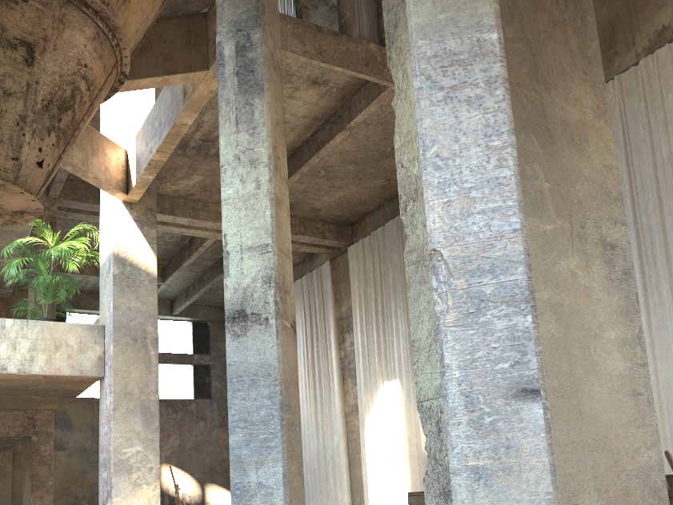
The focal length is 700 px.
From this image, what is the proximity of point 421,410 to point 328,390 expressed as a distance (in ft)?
57.7

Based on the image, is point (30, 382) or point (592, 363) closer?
point (592, 363)

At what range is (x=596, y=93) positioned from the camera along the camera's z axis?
416cm

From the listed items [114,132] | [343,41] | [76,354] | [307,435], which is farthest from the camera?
[307,435]

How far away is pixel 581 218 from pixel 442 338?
1.80 metres

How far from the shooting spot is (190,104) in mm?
7747

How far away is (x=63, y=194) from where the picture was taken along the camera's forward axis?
55.9 ft

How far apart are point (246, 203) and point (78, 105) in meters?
1.83

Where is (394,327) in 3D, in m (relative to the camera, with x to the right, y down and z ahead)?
(1.52, 1.96, 18.22)

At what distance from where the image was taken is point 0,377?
8900mm

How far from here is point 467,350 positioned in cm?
225

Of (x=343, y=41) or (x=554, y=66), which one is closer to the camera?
(x=554, y=66)

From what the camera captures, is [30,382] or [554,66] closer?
[554,66]

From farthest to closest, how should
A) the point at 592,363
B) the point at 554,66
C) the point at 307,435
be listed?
the point at 307,435
the point at 554,66
the point at 592,363

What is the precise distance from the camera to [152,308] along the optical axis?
9.55m

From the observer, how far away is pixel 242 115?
14.2ft

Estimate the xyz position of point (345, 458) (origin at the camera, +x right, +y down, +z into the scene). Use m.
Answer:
(0.25, 5.88, 19.62)

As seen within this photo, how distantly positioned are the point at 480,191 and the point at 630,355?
177cm

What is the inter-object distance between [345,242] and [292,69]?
7.83 m

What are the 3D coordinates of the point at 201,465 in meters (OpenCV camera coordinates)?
(-5.14, 8.03, 25.89)

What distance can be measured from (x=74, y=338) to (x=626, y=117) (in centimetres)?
1000

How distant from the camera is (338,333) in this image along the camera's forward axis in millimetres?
21048

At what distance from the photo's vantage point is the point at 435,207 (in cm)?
243
